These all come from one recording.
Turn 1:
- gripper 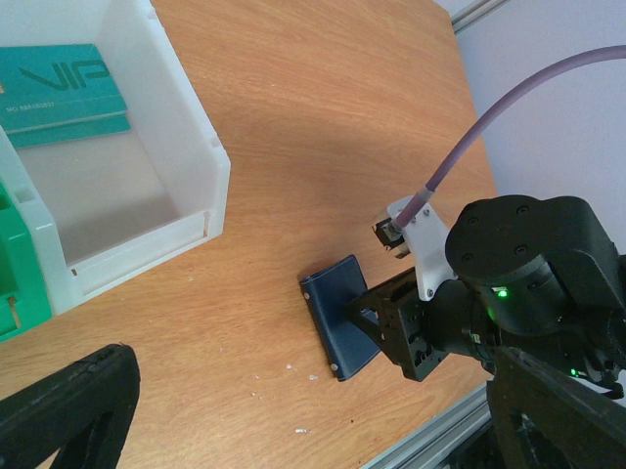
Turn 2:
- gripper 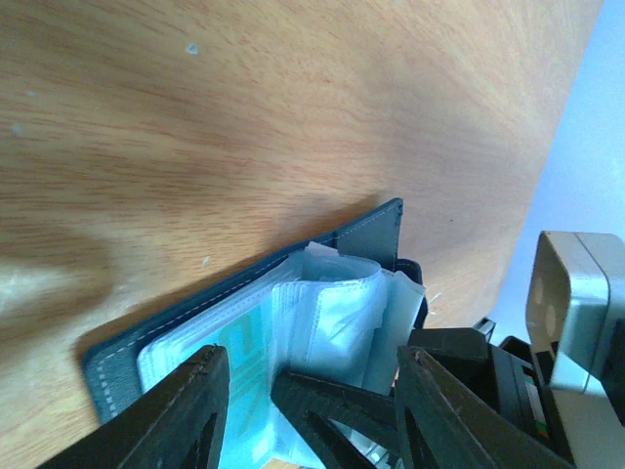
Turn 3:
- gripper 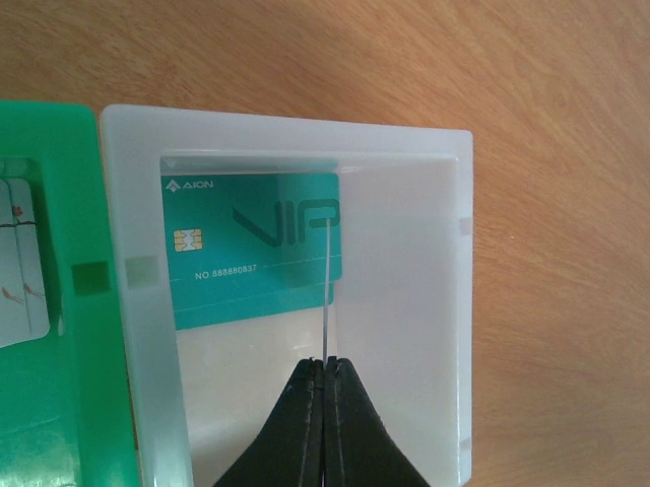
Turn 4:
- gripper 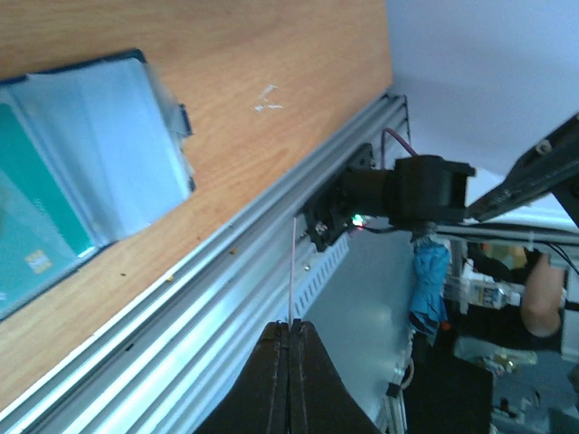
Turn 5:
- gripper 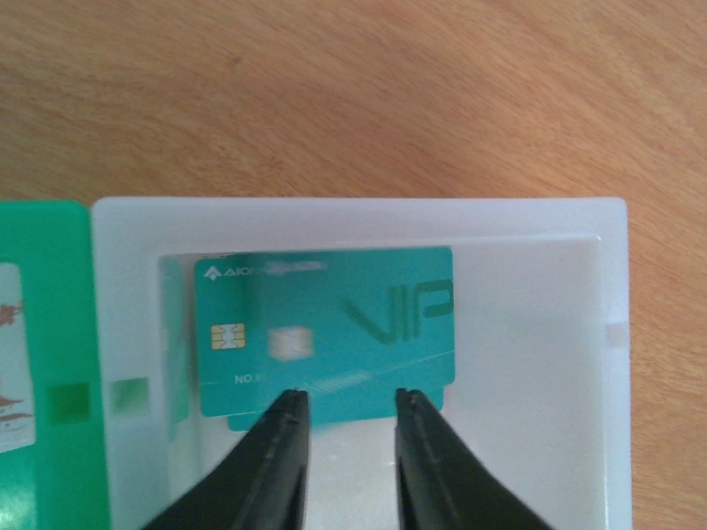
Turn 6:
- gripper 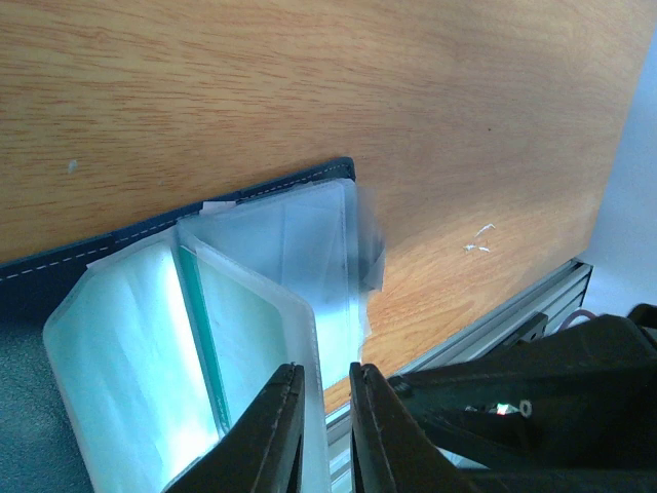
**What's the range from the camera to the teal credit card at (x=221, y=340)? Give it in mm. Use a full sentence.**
From the viewpoint of this photo, the teal credit card at (x=221, y=340) is 139 millimetres away.

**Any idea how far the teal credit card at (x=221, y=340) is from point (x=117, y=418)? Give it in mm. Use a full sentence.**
The straight-line distance between the teal credit card at (x=221, y=340) and point (x=117, y=418) is 39 millimetres.

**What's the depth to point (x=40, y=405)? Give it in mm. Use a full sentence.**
In this image, the depth of point (x=40, y=405) is roughly 113 millimetres.

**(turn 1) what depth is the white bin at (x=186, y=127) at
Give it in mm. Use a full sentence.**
Seen from the camera, the white bin at (x=186, y=127) lies at a depth of 256 millimetres.

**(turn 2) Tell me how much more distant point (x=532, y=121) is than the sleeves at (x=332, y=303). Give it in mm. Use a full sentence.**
The range offset of point (x=532, y=121) beyond the sleeves at (x=332, y=303) is 303 millimetres.

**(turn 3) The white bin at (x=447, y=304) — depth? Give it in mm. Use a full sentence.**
The image puts the white bin at (x=447, y=304) at a depth of 152 millimetres.

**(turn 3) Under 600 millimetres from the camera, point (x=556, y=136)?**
yep

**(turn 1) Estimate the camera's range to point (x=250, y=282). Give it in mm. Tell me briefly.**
The range from the camera to point (x=250, y=282) is 335 millimetres.

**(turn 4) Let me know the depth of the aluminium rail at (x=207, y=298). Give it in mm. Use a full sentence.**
The scene depth at the aluminium rail at (x=207, y=298) is 298 millimetres.

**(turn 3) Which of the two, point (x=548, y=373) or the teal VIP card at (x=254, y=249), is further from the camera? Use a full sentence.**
Of point (x=548, y=373) and the teal VIP card at (x=254, y=249), the camera is farther from point (x=548, y=373).

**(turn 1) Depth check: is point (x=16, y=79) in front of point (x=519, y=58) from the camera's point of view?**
yep

